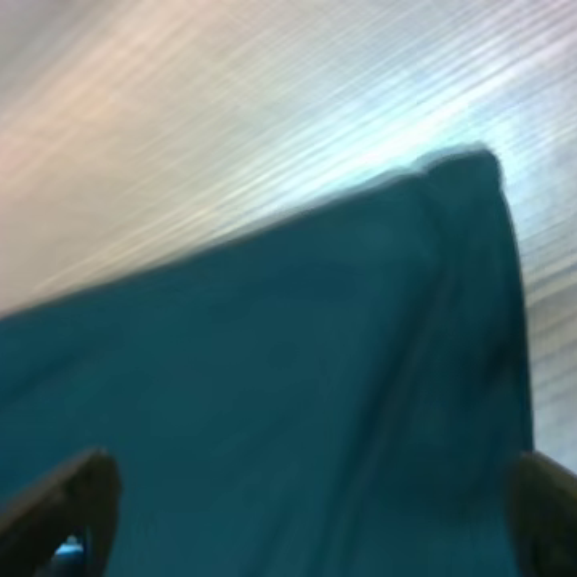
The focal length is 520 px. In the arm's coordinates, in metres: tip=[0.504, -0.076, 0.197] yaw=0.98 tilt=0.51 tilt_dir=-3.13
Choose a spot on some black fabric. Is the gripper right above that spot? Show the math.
Black fabric: pixel (290, 374)
Going straight down, the gripper lands at: (419, 345)
Gap right in the picture ≈ -0.072 m
Gap up in the picture ≈ -0.020 m
Picture right, in the arm's axes = (cos(yaw), sin(yaw)) = (cos(0.98), sin(0.98)) = (0.557, 0.830)
Picture up, in the arm's axes = (-sin(yaw), cos(yaw)) = (-0.830, 0.557)
Move = gap right · picture right + gap up · picture up = -0.072 · (0.557, 0.830) + (-0.020) · (-0.830, 0.557) = (-0.024, -0.071) m
New position = tip + move = (0.504, -0.076) + (-0.024, -0.071) = (0.480, -0.147) m
Length of the move = √((-0.024)² + (-0.071)²) = 0.075 m
Lined up (within 0.02 m)? 0.075 ≥ 0.02, so no
